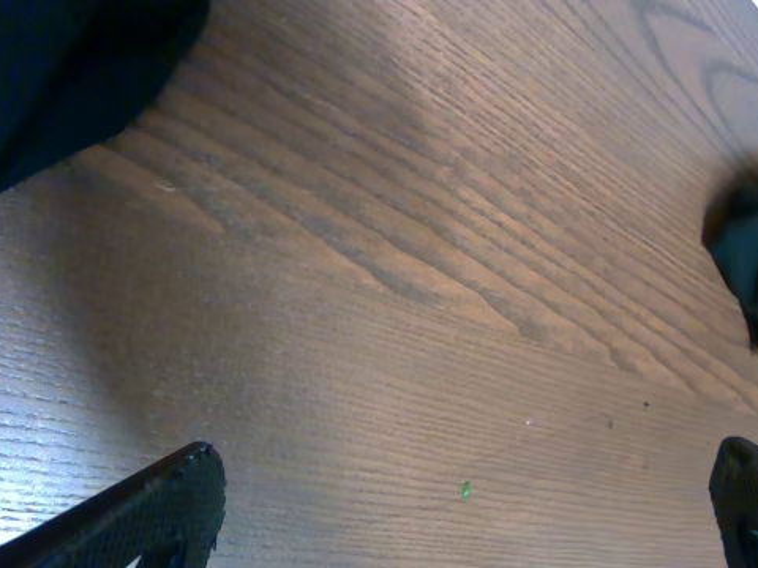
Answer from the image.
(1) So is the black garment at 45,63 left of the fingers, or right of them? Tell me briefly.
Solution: My answer: left.
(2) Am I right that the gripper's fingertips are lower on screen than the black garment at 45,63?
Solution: Yes.
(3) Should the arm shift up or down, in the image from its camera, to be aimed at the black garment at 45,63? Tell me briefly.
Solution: It has to go up to point at the black garment at 45,63.
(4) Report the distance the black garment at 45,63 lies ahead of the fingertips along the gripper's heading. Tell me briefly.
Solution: Estimated 6.7 centimetres.
